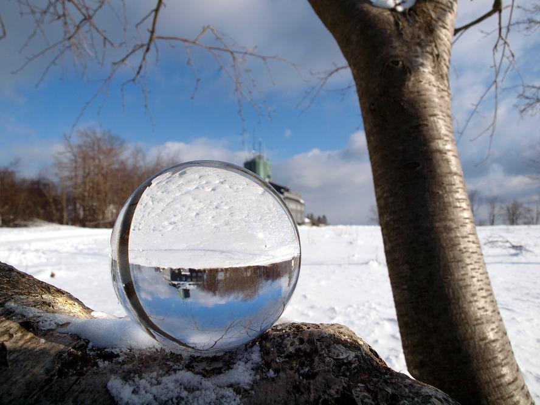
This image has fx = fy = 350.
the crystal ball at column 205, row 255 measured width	8 cm
